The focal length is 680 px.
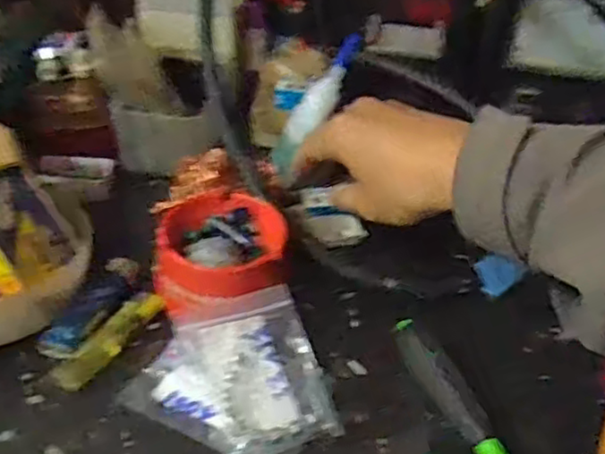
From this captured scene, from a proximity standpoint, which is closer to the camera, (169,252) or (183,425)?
(183,425)

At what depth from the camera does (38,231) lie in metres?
0.418

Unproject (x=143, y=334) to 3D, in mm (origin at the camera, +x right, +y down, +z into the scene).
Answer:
(-97, 66, 419)

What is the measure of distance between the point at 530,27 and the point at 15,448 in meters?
0.446

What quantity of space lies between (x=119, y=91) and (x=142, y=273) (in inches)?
5.81

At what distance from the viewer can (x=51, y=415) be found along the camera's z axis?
0.370m

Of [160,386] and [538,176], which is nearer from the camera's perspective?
[538,176]

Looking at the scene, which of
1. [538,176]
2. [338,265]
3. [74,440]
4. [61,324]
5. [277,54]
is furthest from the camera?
[277,54]

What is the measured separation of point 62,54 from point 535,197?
0.388 metres

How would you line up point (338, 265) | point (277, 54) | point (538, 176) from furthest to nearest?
point (277, 54) → point (338, 265) → point (538, 176)

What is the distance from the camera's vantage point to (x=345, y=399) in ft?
1.287

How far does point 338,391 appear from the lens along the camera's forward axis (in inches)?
15.57

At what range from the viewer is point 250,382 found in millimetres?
375

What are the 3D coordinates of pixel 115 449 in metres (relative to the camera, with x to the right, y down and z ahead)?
(-0.096, 0.115, 0.354)

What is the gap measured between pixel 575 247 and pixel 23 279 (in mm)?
303

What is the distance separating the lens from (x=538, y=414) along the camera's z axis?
0.394 m

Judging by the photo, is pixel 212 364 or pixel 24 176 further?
pixel 24 176

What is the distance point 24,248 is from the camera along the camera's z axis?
407 mm

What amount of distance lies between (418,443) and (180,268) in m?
0.169

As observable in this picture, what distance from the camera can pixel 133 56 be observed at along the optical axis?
0.509 meters

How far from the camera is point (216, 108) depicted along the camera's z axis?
19.04 inches

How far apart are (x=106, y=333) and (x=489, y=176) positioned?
24.2 centimetres

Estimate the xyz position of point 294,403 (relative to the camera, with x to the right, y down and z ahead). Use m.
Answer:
(-0.004, 0.096, 0.371)
